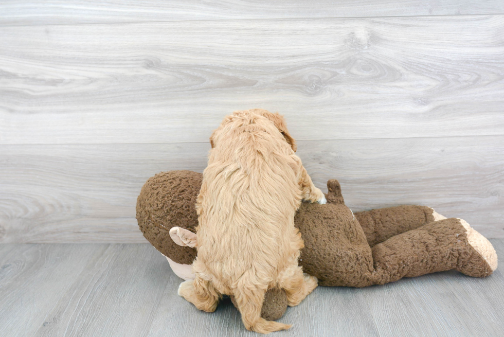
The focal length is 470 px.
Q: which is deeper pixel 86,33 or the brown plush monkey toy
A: Pixel 86,33
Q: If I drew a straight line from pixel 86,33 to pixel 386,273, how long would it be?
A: 24.3 inches
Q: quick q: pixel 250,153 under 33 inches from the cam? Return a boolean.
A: True
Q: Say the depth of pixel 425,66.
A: 30.4 inches
